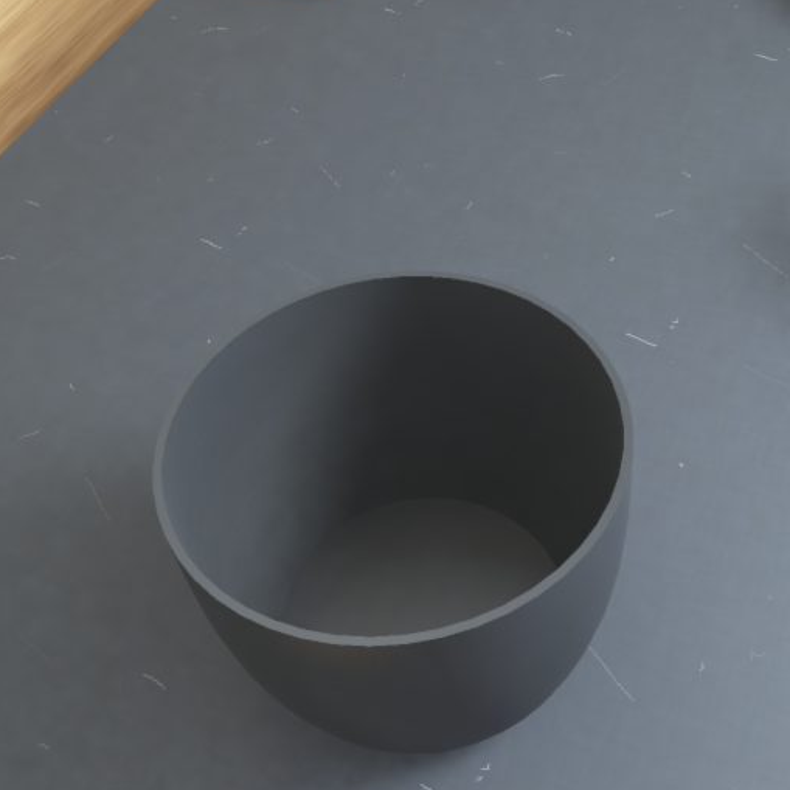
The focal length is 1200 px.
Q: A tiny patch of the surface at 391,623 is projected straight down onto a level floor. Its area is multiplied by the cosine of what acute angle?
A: 0°
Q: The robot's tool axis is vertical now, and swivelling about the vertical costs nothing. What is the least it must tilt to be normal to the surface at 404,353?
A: 86°
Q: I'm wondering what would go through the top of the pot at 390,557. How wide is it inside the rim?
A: 4.8 inches
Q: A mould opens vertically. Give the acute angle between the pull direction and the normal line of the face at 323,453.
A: 76°
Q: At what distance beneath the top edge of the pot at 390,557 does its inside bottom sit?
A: 3.5 inches
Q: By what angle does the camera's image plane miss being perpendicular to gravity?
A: 43°
